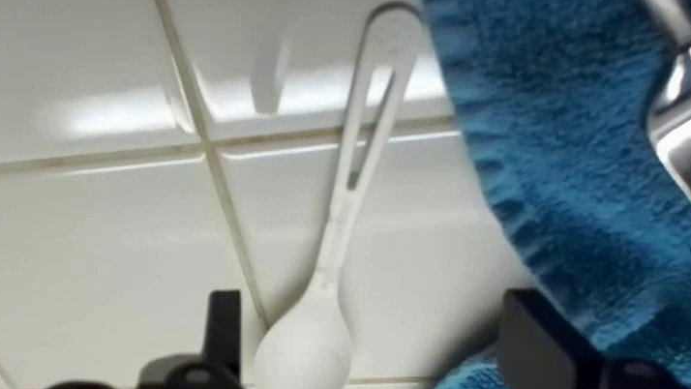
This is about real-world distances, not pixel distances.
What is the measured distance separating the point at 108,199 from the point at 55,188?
0.050ft

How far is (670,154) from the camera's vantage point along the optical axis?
17.4cm

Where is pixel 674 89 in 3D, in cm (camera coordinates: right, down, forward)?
(6.9, -2.2, 16.5)

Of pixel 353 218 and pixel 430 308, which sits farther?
pixel 430 308

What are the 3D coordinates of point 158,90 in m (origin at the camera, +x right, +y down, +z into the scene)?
(-0.046, -0.026, 0.172)

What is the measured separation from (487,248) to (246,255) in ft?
0.228

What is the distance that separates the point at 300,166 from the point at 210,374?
81mm

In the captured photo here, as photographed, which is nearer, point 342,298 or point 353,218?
point 353,218

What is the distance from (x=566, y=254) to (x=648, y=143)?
0.035 meters

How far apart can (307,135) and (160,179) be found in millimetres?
44

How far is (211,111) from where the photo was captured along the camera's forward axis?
177mm

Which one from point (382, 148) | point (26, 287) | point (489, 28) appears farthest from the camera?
point (26, 287)

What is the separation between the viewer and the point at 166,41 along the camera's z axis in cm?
16.3

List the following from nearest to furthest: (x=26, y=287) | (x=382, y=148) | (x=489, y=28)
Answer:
(x=489, y=28) → (x=382, y=148) → (x=26, y=287)

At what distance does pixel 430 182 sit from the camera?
19.2cm

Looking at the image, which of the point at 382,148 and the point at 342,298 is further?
the point at 342,298

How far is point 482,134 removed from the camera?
0.178 metres

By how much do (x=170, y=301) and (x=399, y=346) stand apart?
78 millimetres

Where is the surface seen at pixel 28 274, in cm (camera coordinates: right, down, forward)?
(-10.3, 2.6, 22.0)

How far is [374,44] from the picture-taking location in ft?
0.538

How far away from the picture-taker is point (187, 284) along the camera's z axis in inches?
8.73

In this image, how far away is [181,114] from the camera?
177 millimetres

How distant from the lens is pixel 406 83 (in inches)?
6.74
